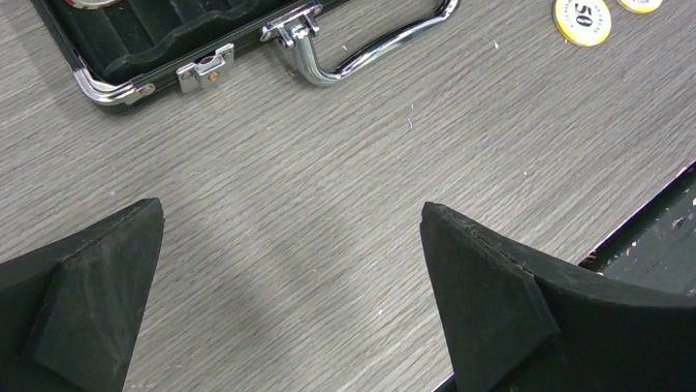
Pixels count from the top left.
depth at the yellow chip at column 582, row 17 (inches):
11
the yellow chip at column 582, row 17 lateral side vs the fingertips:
right
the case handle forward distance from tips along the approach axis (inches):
4
